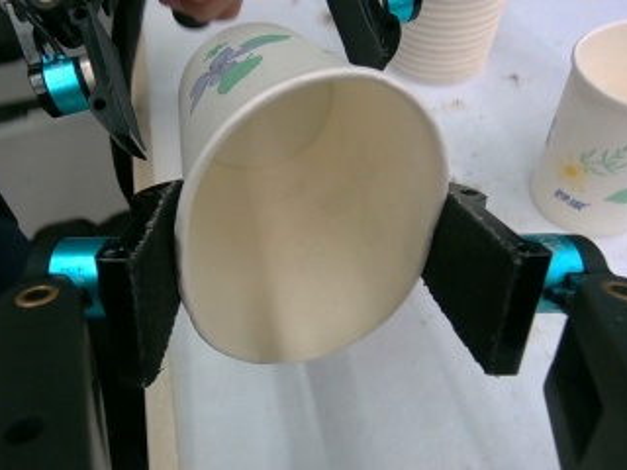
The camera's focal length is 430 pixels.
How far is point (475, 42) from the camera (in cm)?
28.1
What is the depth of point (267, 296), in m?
0.12
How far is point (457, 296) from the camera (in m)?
0.09
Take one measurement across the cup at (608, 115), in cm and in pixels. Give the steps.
True size ≈ 9.8 cm
Edge pixels: (608, 26), (608, 235)
Size in the image = 235 - 26 = 209 px
